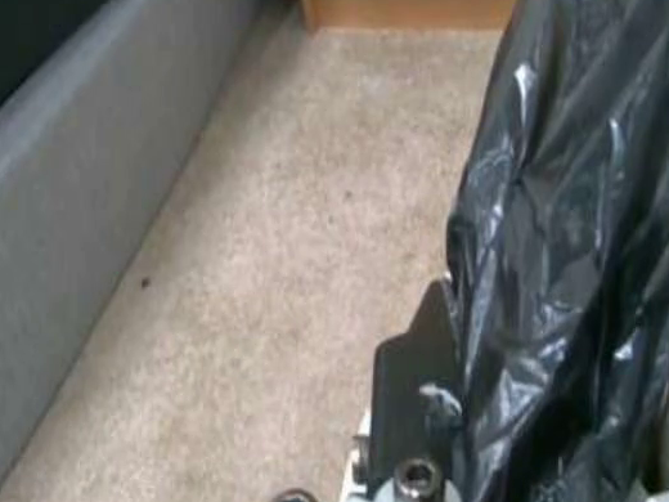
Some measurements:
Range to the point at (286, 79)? 90.2 centimeters
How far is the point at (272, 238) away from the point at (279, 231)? 1.2 centimeters
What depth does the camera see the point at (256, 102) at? 88.0 centimeters
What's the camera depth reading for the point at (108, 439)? 58.0 centimeters
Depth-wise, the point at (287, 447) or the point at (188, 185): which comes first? The point at (287, 447)
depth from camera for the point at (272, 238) 70.4 centimeters
